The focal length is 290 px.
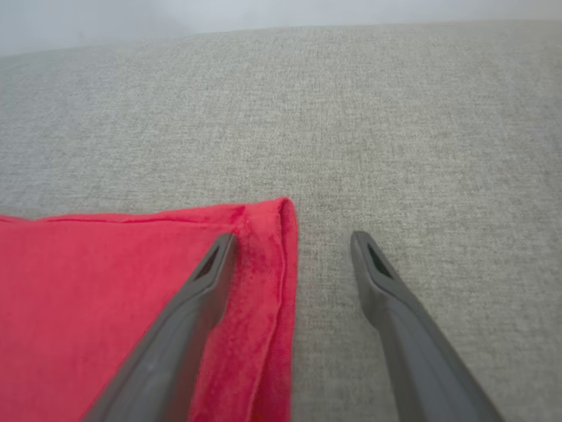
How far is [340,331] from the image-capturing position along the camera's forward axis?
0.282 ft

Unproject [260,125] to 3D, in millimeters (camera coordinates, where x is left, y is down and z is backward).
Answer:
(9, -39, -132)

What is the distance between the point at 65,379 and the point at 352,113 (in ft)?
0.469

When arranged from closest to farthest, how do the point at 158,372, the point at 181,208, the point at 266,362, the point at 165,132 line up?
the point at 158,372 < the point at 266,362 < the point at 181,208 < the point at 165,132

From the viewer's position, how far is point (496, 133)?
4.72 inches

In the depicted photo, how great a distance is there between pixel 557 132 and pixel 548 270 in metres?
0.072

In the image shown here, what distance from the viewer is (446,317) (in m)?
0.085

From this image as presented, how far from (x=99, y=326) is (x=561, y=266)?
0.503 feet

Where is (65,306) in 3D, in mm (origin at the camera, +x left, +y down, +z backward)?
(70, 31, -97)

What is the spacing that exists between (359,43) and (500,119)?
0.294ft

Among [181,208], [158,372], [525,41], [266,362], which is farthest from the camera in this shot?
[525,41]

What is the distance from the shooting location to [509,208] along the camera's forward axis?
10.1 cm

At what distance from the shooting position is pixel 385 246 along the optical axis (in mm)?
98

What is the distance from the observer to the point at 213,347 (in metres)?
0.086

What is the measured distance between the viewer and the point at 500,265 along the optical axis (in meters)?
0.091

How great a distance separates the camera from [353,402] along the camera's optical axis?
77 millimetres

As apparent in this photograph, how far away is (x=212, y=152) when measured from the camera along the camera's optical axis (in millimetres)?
126

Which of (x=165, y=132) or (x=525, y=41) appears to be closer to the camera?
(x=165, y=132)

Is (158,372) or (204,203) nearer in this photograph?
(158,372)

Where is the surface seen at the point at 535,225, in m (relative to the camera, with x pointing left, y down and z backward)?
(-0.093, 0.005, -0.097)

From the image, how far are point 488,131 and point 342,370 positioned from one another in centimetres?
11.7

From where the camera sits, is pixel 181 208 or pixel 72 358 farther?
pixel 181 208

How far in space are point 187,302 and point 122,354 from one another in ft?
0.106
